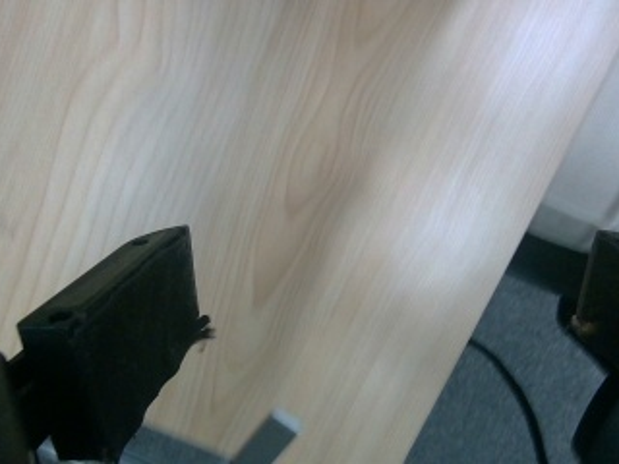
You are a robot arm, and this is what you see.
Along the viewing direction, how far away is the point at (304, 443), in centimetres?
I'd estimate 25.8 cm.
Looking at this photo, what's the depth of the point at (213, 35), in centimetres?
22.5 cm or so.
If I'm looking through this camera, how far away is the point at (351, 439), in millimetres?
That's 254 mm.
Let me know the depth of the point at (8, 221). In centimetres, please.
Looks like 25.5 cm.
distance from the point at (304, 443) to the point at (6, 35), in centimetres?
The distance is about 28.3 cm.
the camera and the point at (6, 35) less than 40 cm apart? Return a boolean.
True
